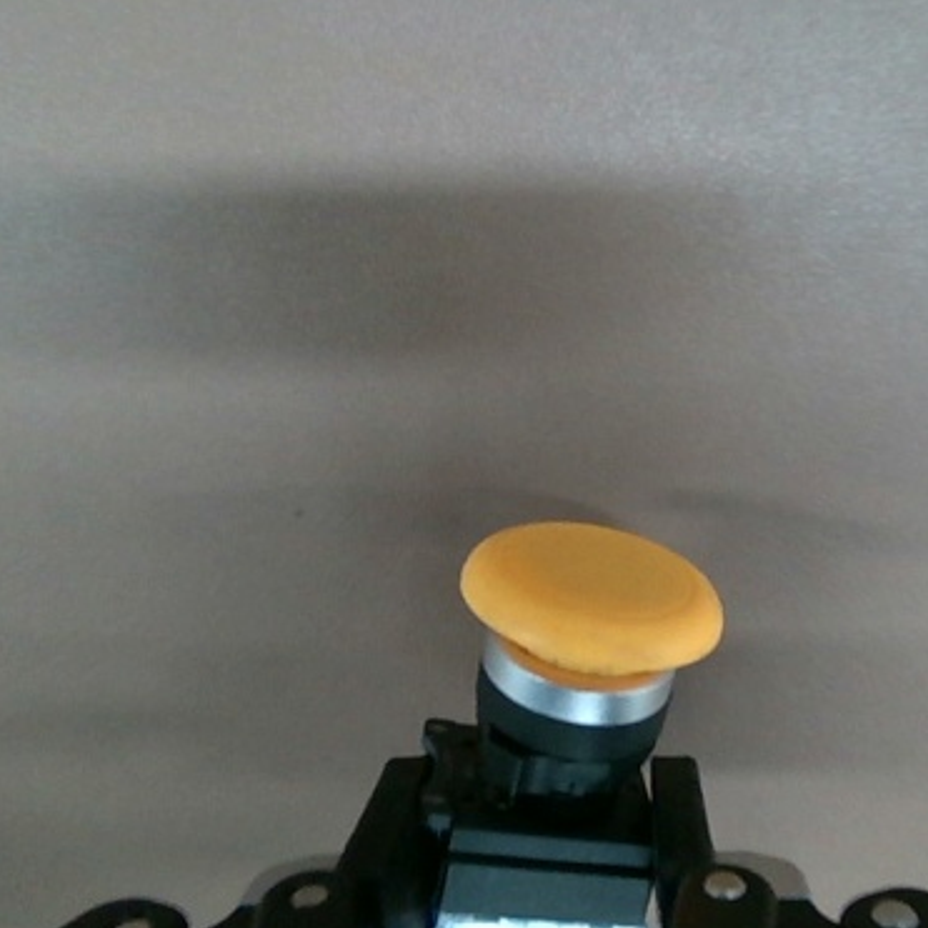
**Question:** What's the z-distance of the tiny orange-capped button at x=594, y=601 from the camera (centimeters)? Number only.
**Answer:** 14

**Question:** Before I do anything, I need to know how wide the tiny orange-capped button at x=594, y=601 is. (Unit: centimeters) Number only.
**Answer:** 4

